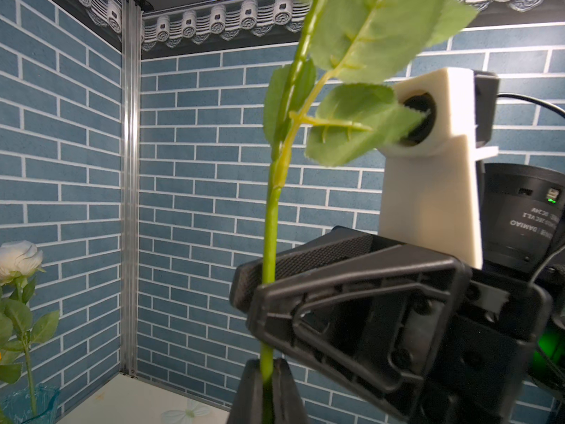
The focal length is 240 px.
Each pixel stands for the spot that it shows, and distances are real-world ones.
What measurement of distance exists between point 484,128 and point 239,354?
2.162 feet

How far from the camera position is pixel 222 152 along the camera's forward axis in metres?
0.62

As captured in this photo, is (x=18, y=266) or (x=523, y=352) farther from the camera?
(x=18, y=266)

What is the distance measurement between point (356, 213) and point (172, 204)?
486mm

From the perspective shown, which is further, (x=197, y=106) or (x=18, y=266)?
(x=197, y=106)

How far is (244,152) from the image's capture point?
606mm

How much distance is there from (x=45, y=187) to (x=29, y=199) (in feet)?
0.12

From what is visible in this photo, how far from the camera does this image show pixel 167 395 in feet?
1.89

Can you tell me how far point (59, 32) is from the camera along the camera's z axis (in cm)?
48.9

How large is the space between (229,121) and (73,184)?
397 millimetres

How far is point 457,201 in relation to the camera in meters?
0.11

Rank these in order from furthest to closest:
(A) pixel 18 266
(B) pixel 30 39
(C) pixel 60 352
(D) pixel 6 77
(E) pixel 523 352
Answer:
(C) pixel 60 352
(B) pixel 30 39
(D) pixel 6 77
(A) pixel 18 266
(E) pixel 523 352

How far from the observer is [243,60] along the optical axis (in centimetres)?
60.7

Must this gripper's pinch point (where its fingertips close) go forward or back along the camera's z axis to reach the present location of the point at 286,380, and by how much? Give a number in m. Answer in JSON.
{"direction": "back", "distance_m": 0.017}

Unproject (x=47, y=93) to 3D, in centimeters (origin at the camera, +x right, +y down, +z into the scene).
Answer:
(-48.7, -22.9, 47.1)

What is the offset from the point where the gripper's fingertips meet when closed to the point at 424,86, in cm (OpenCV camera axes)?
(7.1, -11.0, 2.5)

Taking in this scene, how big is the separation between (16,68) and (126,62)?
0.27 metres

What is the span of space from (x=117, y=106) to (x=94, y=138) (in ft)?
0.40

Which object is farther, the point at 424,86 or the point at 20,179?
the point at 20,179

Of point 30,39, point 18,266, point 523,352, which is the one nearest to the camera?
point 523,352

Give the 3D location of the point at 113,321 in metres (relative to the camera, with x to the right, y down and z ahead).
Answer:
(-0.513, 0.310, 0.664)

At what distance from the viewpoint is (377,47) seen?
0.259ft

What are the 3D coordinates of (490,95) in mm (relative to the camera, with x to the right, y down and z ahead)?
(92, -48, 116)

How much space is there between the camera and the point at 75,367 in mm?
553

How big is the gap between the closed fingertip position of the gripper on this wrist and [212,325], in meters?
0.61

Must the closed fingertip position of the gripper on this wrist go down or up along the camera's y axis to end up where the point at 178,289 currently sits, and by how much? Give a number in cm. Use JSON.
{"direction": "down", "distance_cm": 15.1}

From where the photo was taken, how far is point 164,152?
0.65 meters
